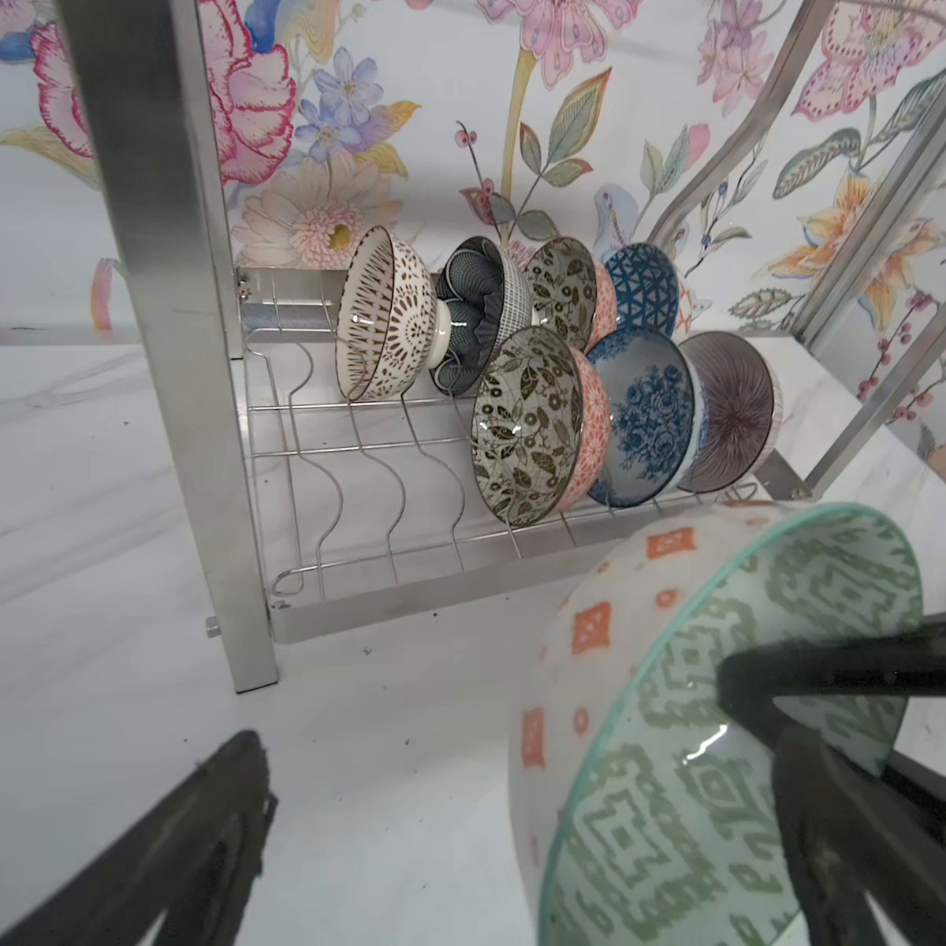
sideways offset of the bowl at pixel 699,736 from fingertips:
Right by 5.5 centimeters.
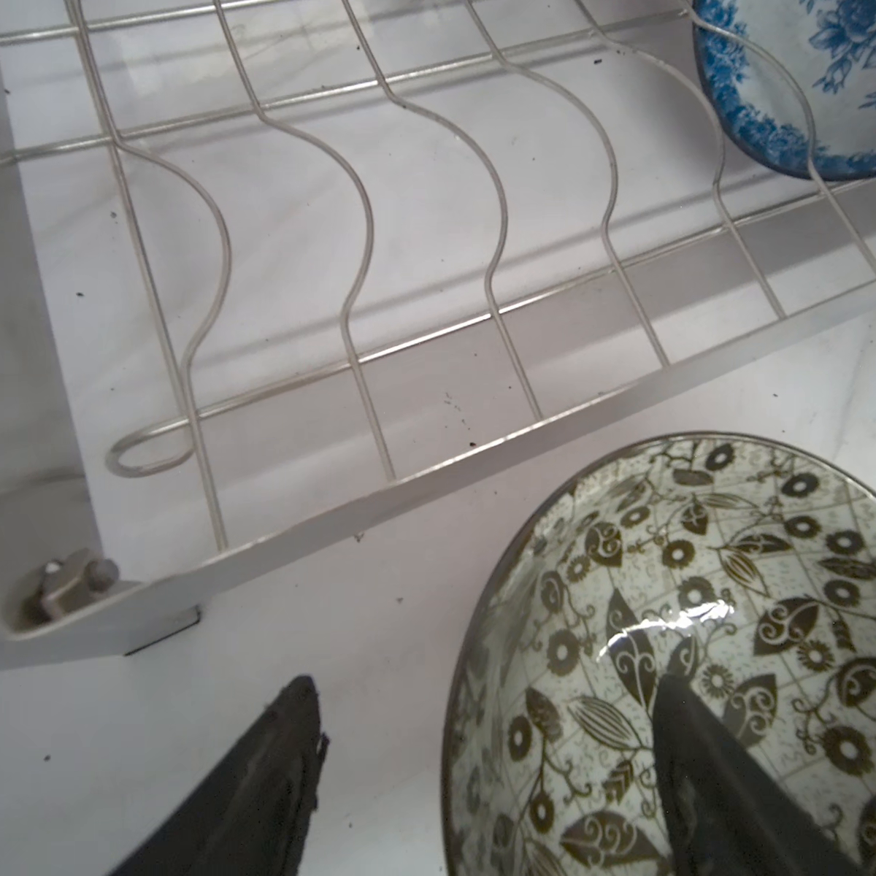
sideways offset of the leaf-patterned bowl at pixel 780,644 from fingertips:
Right by 8.2 centimeters.
